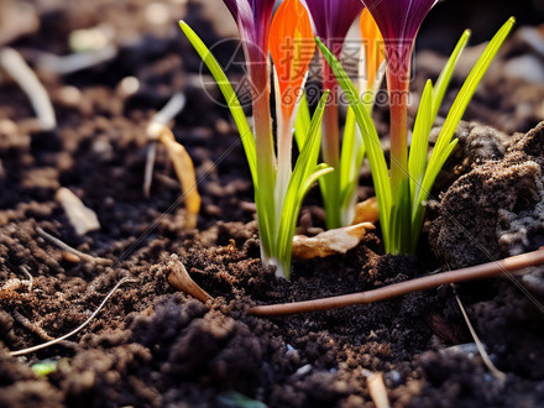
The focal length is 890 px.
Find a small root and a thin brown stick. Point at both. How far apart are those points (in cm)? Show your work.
Small root: pixel (77, 328), depth ≈ 22.2 cm
Thin brown stick: pixel (433, 280), depth ≈ 21.3 cm
Offset in the image plane ≈ 8.9 cm
Depth offset = 22.2 − 21.3 = 0.9 cm
Straight-line distance = √(offset in the image plane² + depth offset²) = √(8.9² + 0.9²) = 8.9 cm
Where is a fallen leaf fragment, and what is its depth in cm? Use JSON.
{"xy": [329, 241], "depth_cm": 23.7}
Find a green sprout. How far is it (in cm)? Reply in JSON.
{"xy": [422, 156], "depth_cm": 22.8}
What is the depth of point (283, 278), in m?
0.23
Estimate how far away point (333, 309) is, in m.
0.22
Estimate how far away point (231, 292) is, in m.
0.23
